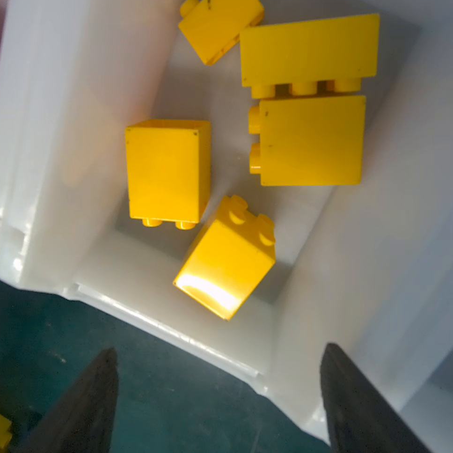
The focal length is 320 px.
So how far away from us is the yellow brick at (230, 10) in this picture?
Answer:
0.129m
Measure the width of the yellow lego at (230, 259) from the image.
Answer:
0.034m
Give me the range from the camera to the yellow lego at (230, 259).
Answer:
0.139m
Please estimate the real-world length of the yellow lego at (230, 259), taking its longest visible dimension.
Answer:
0.047m
